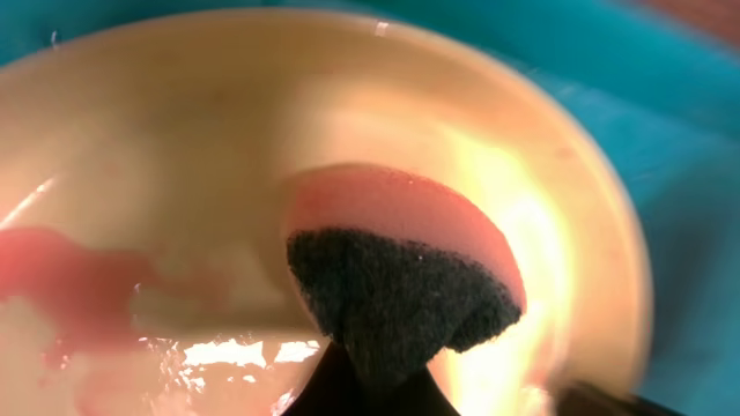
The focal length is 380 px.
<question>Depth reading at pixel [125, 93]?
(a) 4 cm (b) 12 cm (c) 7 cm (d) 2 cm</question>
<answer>c</answer>
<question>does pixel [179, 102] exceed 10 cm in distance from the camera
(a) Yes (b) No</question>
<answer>b</answer>
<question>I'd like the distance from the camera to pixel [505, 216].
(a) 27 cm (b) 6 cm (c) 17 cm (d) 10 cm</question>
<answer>d</answer>
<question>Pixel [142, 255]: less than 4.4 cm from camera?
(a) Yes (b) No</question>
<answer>b</answer>
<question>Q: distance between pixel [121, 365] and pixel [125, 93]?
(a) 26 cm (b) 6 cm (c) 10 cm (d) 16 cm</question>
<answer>b</answer>
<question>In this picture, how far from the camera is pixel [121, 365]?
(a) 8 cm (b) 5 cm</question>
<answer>a</answer>
